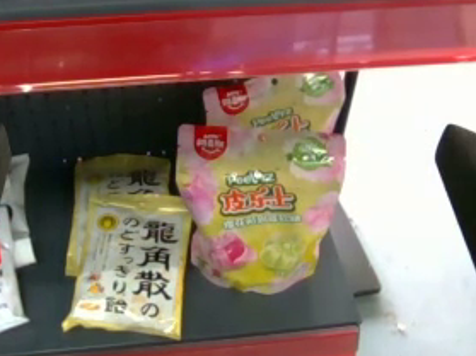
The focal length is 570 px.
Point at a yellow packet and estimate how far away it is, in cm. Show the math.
Pixel: (128, 293)
Edge pixels: (84, 259), (184, 269)
Size in the image = sqrt((184 - 84)**2 + (269 - 259)**2) = 100 px
Actual size ~ 12.2 cm
Depth = focal length * actual size / size in the image = 570 * 12.2 / 100 = 69.5 cm
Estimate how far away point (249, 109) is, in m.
0.584
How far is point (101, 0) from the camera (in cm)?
32.1
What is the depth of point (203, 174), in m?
0.598
